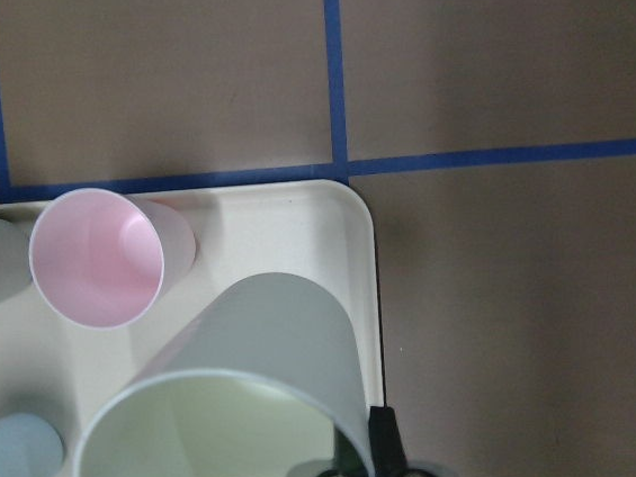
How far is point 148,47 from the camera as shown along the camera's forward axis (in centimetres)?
35.6

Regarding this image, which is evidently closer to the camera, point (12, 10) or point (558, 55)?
point (558, 55)

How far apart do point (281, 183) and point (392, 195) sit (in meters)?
0.07

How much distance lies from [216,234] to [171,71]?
0.372 ft

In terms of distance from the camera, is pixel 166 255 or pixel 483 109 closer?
pixel 166 255

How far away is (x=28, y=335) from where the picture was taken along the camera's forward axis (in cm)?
38.1

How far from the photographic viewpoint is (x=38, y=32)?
0.36m

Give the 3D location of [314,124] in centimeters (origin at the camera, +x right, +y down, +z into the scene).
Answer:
(-0.2, -7.6, 35.0)

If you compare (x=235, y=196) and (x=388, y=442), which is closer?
(x=388, y=442)

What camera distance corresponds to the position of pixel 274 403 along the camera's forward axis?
0.619ft

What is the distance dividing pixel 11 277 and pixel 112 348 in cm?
8.1

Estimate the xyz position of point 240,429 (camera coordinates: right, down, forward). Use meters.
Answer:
(-0.027, 0.066, 0.179)

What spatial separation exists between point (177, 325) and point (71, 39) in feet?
0.68

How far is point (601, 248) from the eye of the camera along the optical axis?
13.36 inches

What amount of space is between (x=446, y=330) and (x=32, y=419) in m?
0.30

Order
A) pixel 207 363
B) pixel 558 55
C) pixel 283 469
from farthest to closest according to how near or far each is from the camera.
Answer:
pixel 558 55
pixel 283 469
pixel 207 363

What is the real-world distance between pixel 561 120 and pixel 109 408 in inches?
12.39

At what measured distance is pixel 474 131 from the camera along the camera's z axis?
1.118ft

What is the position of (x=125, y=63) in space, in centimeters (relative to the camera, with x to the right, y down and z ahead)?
(-13.0, -11.8, 35.9)

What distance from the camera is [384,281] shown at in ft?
1.17

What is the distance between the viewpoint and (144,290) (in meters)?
0.35

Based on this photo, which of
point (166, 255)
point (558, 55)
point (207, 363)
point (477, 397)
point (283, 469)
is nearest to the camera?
point (207, 363)

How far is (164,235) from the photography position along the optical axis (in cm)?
29.2
